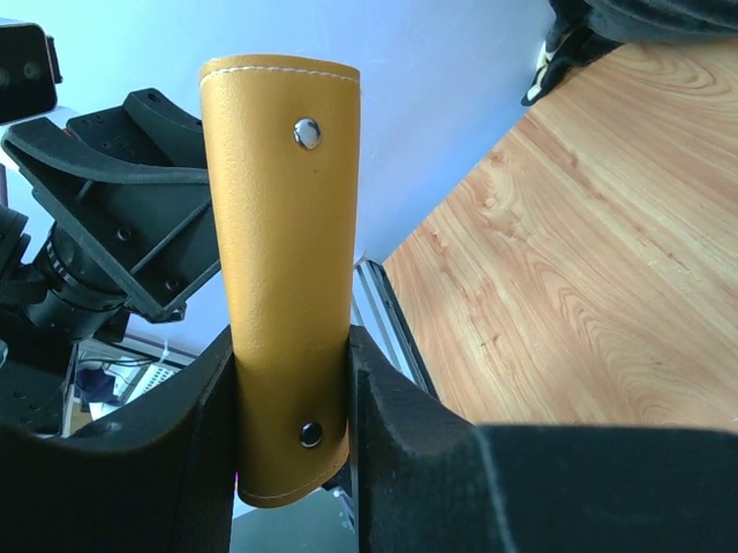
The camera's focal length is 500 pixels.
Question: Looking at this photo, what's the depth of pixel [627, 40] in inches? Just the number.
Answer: 18.9

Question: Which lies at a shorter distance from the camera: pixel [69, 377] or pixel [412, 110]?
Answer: pixel [69, 377]

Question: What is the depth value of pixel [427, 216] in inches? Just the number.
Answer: 28.2

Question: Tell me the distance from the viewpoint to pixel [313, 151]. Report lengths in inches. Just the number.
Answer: 4.0

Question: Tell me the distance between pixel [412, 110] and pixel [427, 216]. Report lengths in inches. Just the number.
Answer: 6.4

